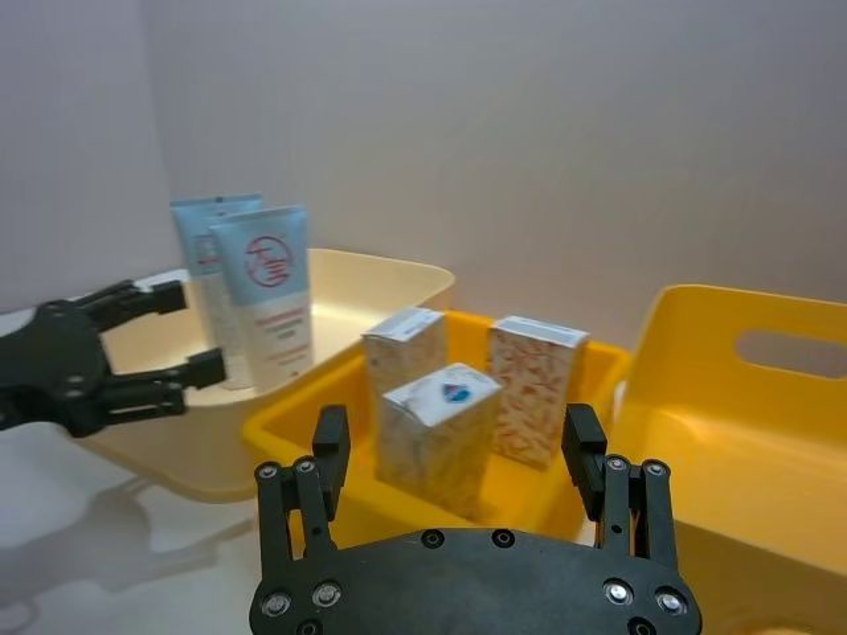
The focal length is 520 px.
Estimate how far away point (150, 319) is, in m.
0.52
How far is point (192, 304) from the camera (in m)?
0.55
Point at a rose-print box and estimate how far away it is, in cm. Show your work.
Pixel: (534, 356)
Edges: (507, 455), (542, 322)
Size in pixels = sqrt((542 - 507)**2 + (455 - 322)**2) = 138 px
Physical size ~ 10.3 cm
Depth = focal length * physical size / size in pixels = 520 * 10.3 / 138 = 38.8 cm
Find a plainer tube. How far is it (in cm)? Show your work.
Pixel: (262, 254)
Edges: (234, 305), (309, 292)
Size in pixels = sqrt((309 - 234)**2 + (305 - 292)**2) = 76 px
Physical size ~ 5.8 cm
Depth = focal length * physical size / size in pixels = 520 * 5.8 / 76 = 39.7 cm
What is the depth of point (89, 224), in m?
0.74
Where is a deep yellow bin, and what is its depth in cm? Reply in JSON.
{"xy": [363, 515], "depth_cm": 25.4}
